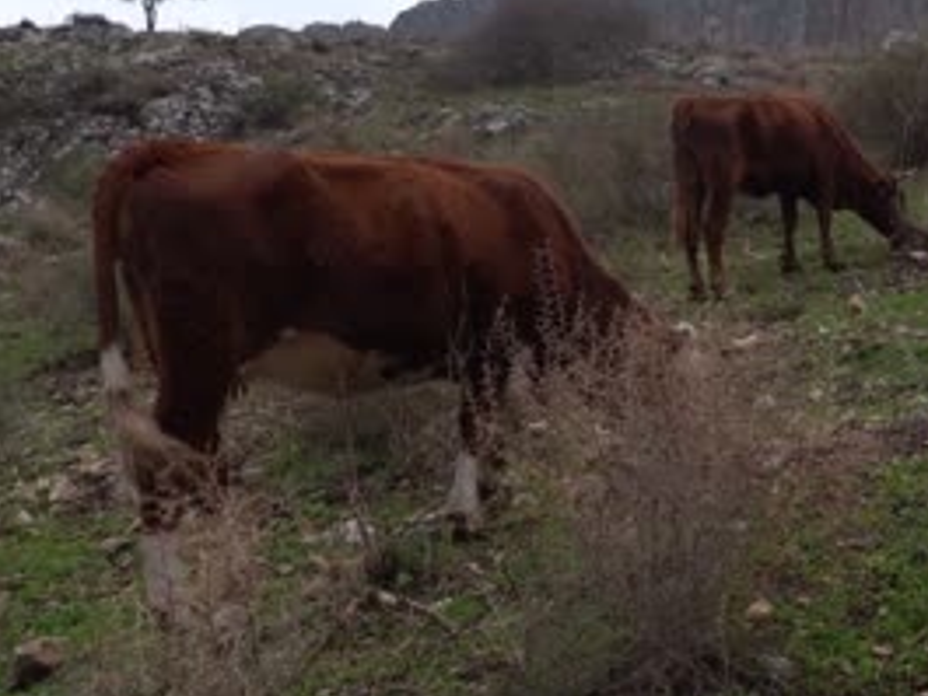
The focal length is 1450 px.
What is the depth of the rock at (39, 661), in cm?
482.8
